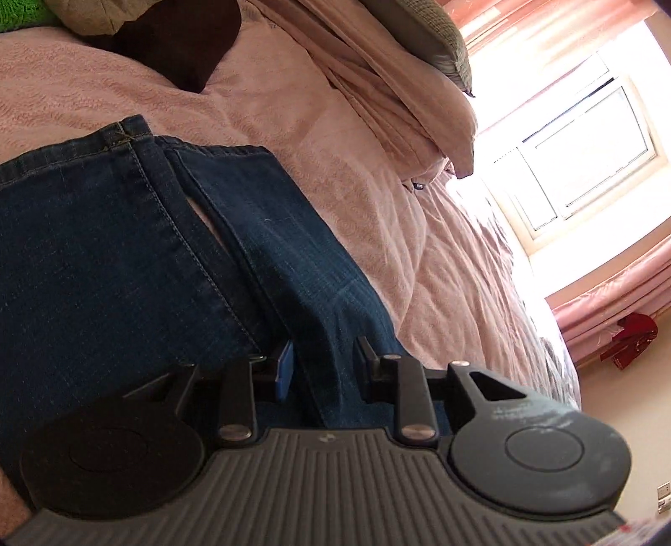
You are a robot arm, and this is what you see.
Q1. From where the camera is, is the dark cushion at (180, 45) the more distant one compared to the surface at (437, 362)? (yes/no)
A1. No

Q2. How far is the surface at (263, 45) from where the picture was taken? (in meters) Tell me briefly.
A2. Looks like 0.356 m.

Q3. checking depth order, the surface at (559, 136) or the surface at (587, 298) nearer the camera? Tell me briefly.
A3. Going with the surface at (587, 298).

Q4. In this photo, does the surface at (583, 360) lie less than 2.8 m from the point the shot was taken from? (yes/no)
A4. Yes

Q5. Relative to the camera, is the surface at (573, 262) farther off than the surface at (273, 152)? (yes/no)
A5. Yes

